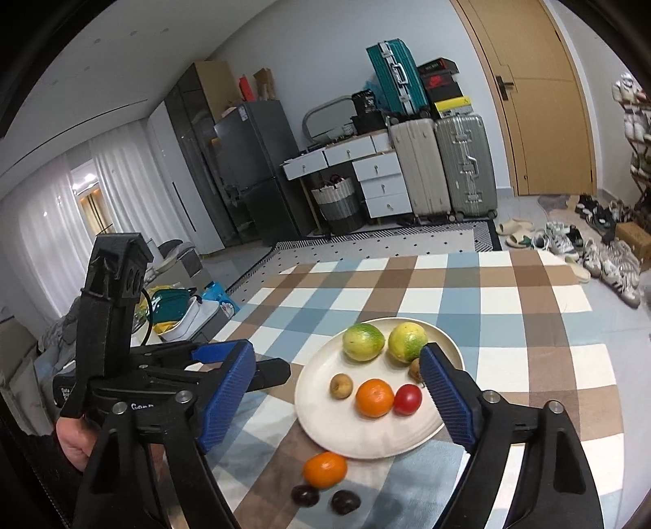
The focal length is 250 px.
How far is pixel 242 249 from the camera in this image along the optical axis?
10.360 ft

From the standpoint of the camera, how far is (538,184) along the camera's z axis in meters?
1.881

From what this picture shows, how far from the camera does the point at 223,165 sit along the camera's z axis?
2.544 m

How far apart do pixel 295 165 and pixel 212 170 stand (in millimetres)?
1359

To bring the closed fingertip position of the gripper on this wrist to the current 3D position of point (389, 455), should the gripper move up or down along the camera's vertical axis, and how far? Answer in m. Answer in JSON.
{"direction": "down", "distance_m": 0.121}

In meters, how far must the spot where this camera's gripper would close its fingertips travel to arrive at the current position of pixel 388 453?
0.149

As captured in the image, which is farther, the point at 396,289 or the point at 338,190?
the point at 338,190

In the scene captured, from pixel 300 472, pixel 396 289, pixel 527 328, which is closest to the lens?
pixel 300 472

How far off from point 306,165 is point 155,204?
2.743 meters

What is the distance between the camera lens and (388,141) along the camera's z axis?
1740 mm

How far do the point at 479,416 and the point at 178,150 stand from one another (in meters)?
3.940

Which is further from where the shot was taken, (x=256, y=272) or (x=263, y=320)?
(x=256, y=272)

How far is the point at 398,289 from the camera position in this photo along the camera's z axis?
1.454ft

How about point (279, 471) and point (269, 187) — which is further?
point (269, 187)

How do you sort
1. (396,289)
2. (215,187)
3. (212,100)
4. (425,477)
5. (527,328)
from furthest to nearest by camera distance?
(215,187) → (212,100) → (396,289) → (527,328) → (425,477)

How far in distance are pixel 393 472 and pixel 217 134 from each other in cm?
299.8

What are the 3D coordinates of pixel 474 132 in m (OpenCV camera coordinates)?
(1.011, -1.114, 1.404)

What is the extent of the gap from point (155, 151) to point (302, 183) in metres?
2.783

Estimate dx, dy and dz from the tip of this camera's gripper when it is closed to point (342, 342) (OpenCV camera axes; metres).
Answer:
(0.005, 0.042, 0.189)

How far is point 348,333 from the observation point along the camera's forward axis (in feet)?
1.025

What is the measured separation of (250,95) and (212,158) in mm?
911

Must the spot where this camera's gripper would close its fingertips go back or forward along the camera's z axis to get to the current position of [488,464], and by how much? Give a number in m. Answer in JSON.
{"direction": "back", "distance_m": 0.083}

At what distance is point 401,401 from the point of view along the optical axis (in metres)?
0.228

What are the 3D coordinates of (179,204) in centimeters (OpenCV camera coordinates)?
(-248.9, -121.9, 323.1)

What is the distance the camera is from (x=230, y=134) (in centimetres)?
209.0

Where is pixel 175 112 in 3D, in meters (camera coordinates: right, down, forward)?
(-2.183, -2.279, 2.230)

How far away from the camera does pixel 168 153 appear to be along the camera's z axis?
2725 millimetres
